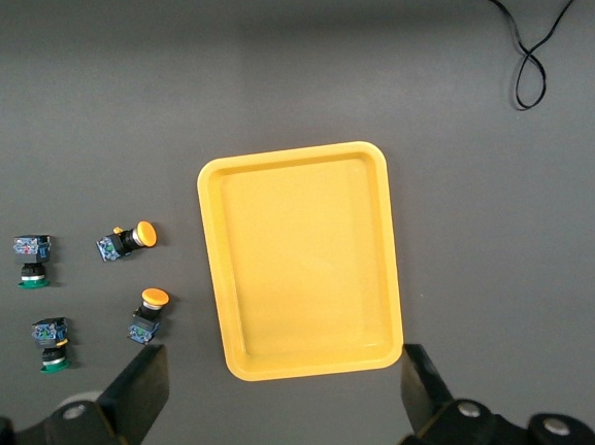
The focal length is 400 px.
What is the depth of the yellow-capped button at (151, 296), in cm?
57.8
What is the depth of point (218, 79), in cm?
57.3
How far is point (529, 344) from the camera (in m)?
0.60
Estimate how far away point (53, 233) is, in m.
0.61
